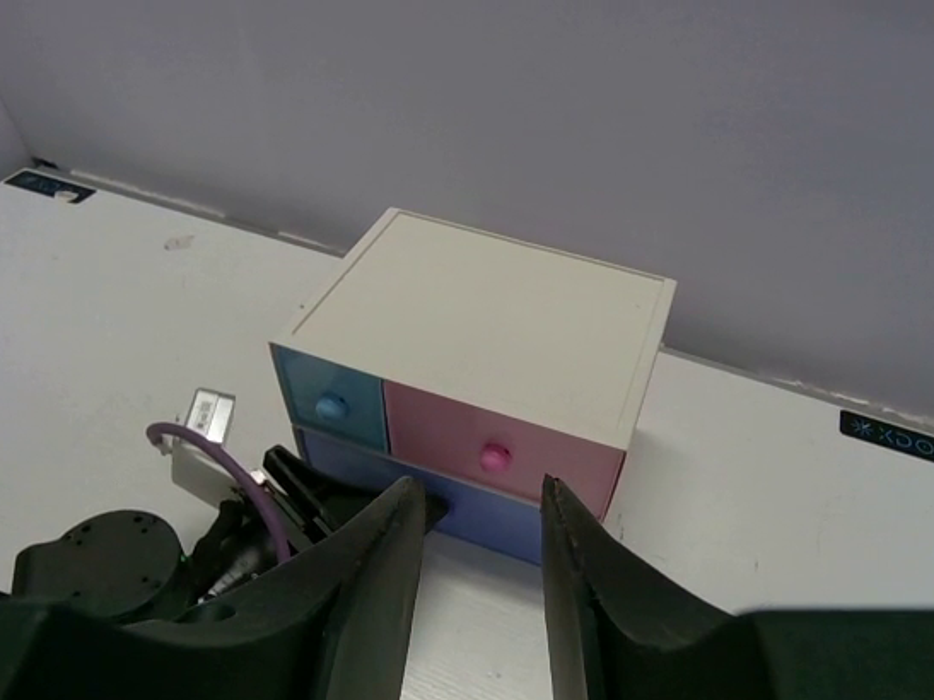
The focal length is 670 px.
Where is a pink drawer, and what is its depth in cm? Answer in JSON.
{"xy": [437, 434], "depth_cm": 42.6}
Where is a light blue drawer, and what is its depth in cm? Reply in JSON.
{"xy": [335, 400], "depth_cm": 43.0}
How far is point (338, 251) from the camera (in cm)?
77.2
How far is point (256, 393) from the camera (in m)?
0.600
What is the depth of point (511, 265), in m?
0.484
